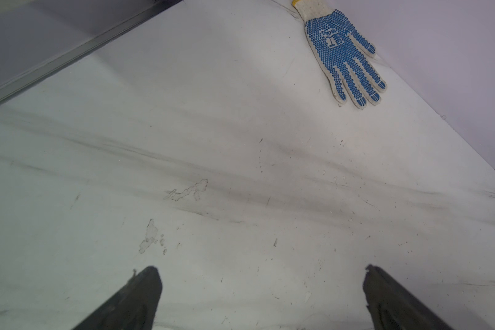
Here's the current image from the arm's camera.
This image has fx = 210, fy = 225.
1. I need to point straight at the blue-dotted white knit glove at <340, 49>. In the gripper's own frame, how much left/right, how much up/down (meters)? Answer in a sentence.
The alignment correction needed for the blue-dotted white knit glove at <340, 49> in gripper coordinates is 0.13 meters to the right and 0.09 meters up.
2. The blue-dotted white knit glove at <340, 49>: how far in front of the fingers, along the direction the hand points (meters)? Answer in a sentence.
For the fingertips to be even with the blue-dotted white knit glove at <340, 49>, the arm must advance 0.35 meters.
